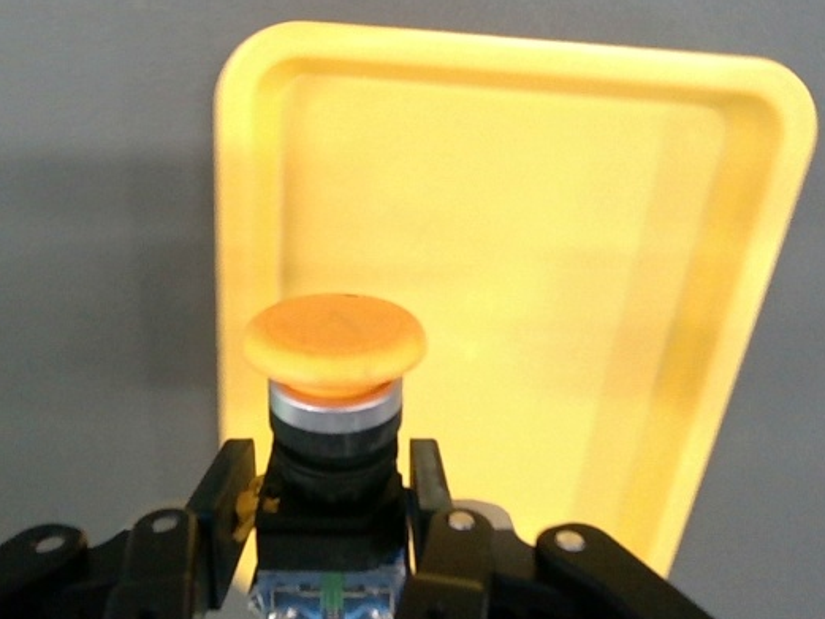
Say which is more distant from the camera: the button or the yellow tray.
The yellow tray

In this image, is the button narrower than 28 millimetres? Write 1 for yes and 0 for no.
0

